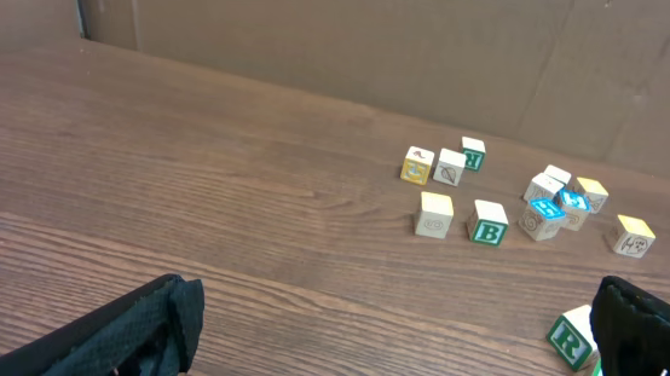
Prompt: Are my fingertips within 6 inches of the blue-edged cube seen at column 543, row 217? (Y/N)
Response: N

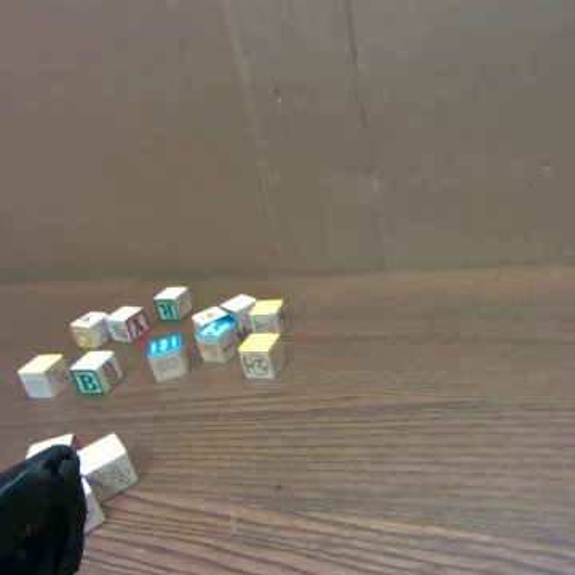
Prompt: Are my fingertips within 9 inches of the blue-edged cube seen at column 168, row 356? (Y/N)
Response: N

